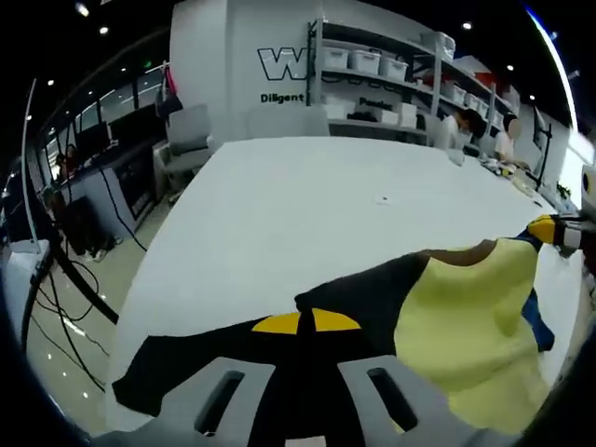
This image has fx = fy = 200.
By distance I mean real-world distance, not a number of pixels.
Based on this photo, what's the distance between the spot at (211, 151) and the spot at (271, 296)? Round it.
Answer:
Best guess: 177 cm.
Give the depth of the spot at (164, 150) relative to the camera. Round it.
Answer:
It's 151 cm away.
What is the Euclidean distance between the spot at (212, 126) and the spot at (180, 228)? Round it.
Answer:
About 208 cm, straight-line.
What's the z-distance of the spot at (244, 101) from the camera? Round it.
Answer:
The spot at (244, 101) sits about 202 cm away.
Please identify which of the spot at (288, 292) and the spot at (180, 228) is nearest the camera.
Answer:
The spot at (288, 292) is in front.
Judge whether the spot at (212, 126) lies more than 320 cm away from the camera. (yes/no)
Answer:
No.
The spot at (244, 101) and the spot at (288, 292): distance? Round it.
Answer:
I'd say 248 cm.
